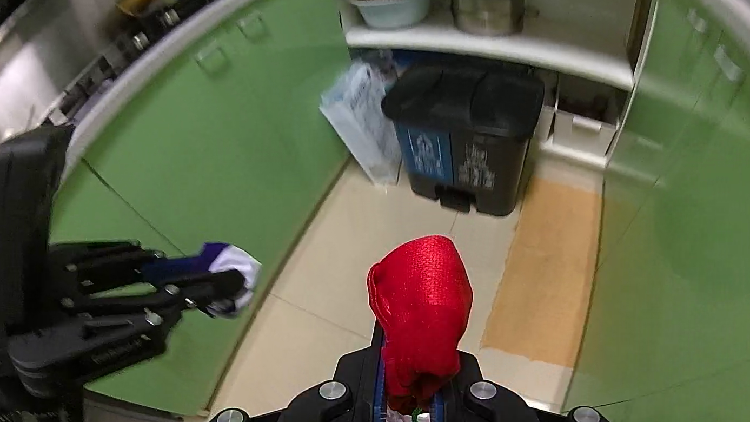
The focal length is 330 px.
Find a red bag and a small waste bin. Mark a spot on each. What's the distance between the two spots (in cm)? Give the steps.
Red bag: at (420, 297), depth ≈ 8.2 cm
Small waste bin: at (465, 126), depth ≈ 74.5 cm
Difference across the image ≈ 32.1 cm
Depth difference = 74.5 - 8.2 = 66.3 cm
Total distance = √(difference across the image² + depth difference²) = √(32.1² + 66.3²) = 73.7 cm
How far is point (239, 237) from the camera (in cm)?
82.6
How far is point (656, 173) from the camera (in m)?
0.50
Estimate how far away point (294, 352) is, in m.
0.90
